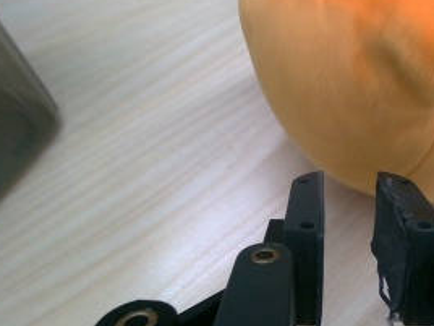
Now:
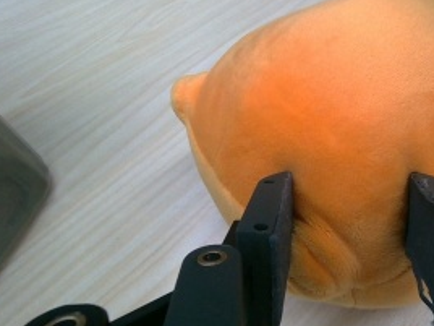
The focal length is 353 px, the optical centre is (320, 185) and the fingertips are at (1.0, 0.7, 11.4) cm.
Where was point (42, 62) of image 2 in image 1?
[61, 12]
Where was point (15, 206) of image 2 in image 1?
[22, 139]
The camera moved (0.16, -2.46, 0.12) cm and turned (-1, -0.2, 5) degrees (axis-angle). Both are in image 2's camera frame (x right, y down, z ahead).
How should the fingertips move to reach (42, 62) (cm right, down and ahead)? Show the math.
Same point in image 1: (61, 12)
Lens distortion: small
Corrected for the turn = (61, 12) rotated by (1, 0.2, -5) degrees = (46, 28)
Parallax in y = 28 - 62 = -34 px
Pixels from centre = 28 - 185 = -157 px
Depth = (focal length * move down - pixels from centre * move ahead) / parallax = (353 * (-2.46) - (-157) * 0.12) / (-34) = (-868.38 - (-18.84)) / (-34) = -849.54 / (-34) = 25.0 cm
Right of the camera: about -19.9 cm
Down from the camera: about -8.8 cm
Offset = (right, down, depth) - fingertips = (-19.9, -8.8, 25.0) - (1.0, 0.7, 11.4) = (-20.9, -9.5, 13.6) cm
Is that point where the fingertips would close? no
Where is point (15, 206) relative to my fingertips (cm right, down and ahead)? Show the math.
Same point in image 1: (22, 139)
Lens distortion: small
Corrected for the turn = (22, 139) rotated by (1, 0.2, -5) degrees = (20, 159)
Parallax in y = 159 - 206 = -47 px
Pixels from centre = 159 - 185 = -26 px
Depth = (focal length * move down - pixels from centre * move ahead) / parallax = (353 * (-2.46) - (-26) * 0.12) / (-47) = (-868.38 - (-3.12)) / (-47) = -865.26 / (-47) = 18.4 cm
Right of the camera: about -16.1 cm
Down from the camera: about 1.1 cm
Offset = (right, down, depth) - fingertips = (-16.1, 1.1, 18.4) - (1.0, 0.7, 11.4) = (-17.1, 0.4, 7.0) cm
Is that point where the fingertips would close? no
